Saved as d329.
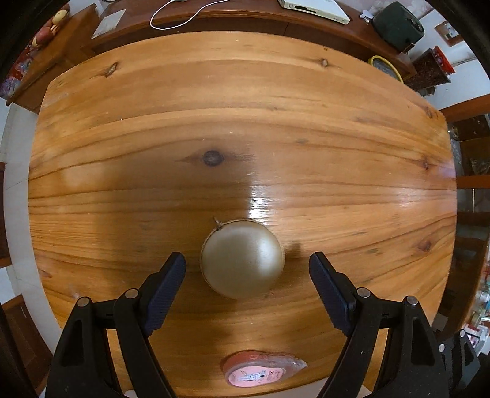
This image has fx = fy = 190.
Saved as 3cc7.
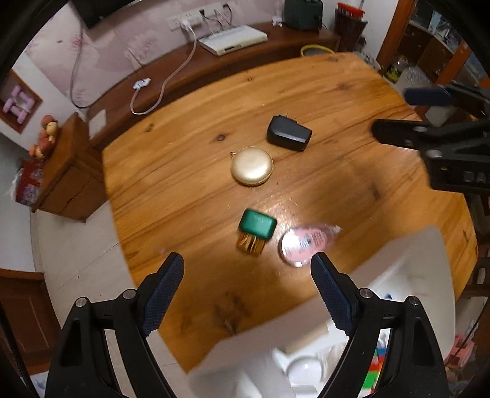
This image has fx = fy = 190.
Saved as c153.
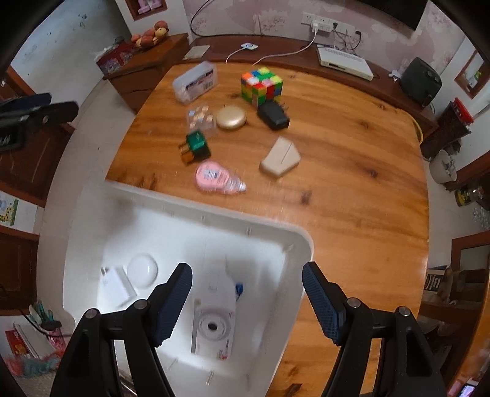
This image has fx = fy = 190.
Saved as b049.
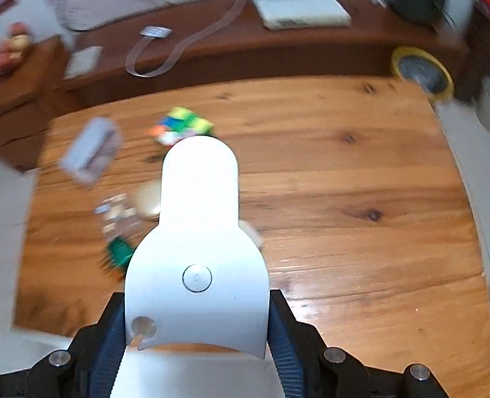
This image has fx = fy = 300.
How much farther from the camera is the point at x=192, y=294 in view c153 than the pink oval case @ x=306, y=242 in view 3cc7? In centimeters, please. 3.9
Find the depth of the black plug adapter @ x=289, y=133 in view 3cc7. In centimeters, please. 22.6
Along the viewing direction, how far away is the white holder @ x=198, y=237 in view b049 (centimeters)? 10.1
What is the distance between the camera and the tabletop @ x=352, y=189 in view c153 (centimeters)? 25.9
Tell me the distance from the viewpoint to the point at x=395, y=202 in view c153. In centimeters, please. 25.2
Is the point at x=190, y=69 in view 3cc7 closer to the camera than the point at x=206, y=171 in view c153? No
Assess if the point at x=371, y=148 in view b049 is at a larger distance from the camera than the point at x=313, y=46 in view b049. No
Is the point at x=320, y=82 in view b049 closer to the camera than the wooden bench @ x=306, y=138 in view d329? No
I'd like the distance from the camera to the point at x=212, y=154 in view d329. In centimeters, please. 11.9
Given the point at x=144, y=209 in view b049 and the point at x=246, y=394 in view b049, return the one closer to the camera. point at x=246, y=394 in view b049
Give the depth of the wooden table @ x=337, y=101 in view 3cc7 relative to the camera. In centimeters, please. 26.4
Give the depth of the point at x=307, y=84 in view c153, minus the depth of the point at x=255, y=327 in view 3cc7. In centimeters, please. 12.3
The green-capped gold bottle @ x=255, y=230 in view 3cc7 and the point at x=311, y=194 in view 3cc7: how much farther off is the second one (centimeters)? 4.2
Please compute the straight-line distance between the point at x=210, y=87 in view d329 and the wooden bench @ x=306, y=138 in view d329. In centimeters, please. 8.1
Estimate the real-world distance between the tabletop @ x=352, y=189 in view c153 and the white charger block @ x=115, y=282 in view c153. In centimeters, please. 38.4
